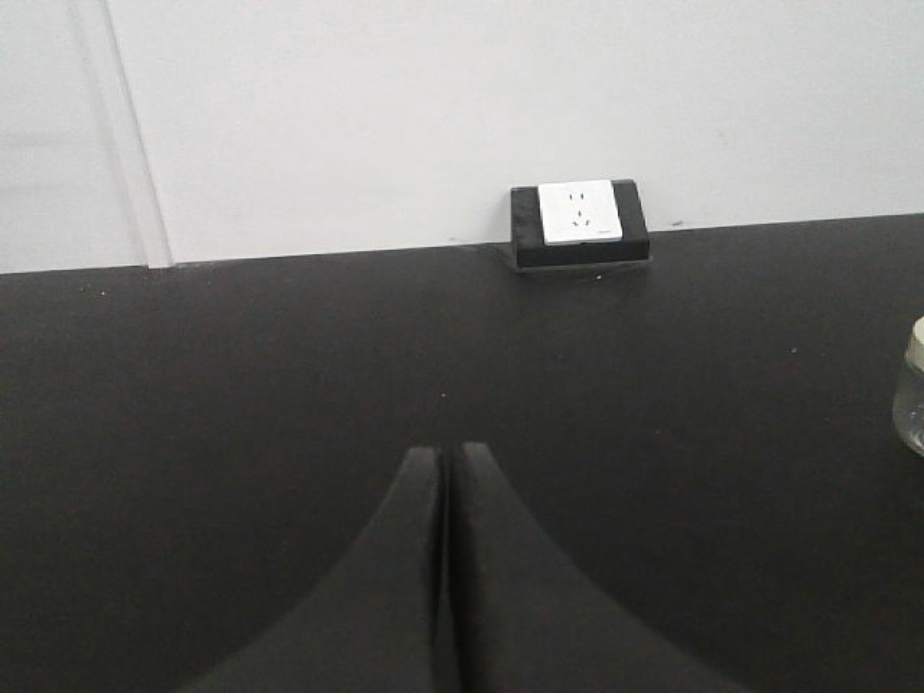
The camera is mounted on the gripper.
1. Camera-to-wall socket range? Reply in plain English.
Roughly 805 mm.
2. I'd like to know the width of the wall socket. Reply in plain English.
I'd say 84 mm.
